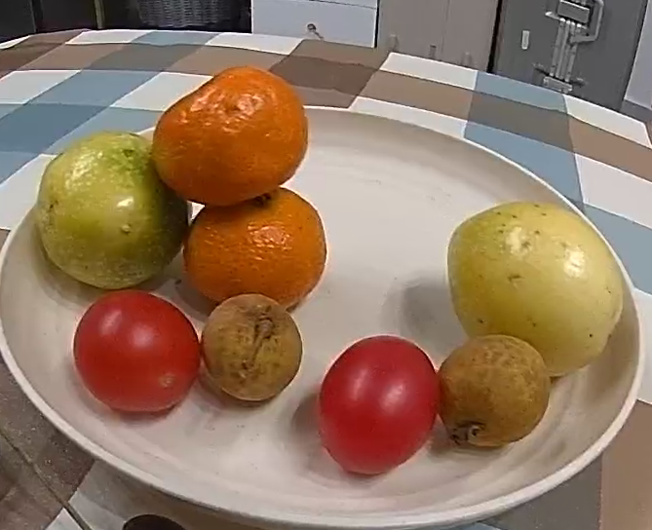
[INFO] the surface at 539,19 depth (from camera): 1793 millimeters
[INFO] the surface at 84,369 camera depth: 144 millimeters
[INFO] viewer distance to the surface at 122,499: 139 millimeters
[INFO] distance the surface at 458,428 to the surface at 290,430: 46 millimeters
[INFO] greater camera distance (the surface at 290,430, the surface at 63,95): the surface at 63,95
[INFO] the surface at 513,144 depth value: 347 millimeters
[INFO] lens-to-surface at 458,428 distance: 149 millimeters
